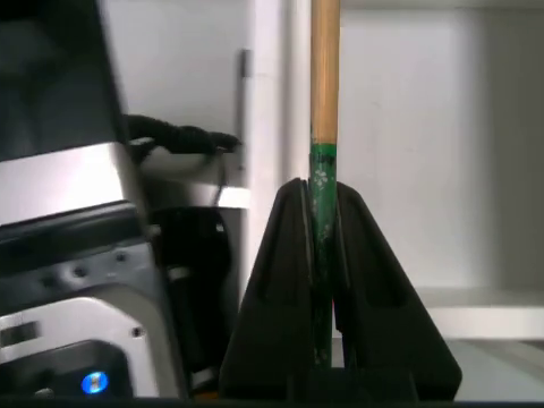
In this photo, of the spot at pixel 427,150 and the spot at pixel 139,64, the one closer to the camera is the spot at pixel 427,150.
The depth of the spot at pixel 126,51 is 83cm.
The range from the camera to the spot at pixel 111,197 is 29cm.
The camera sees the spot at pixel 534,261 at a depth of 33cm.
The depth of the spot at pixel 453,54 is 36cm.
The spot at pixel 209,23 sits 80cm from the camera.
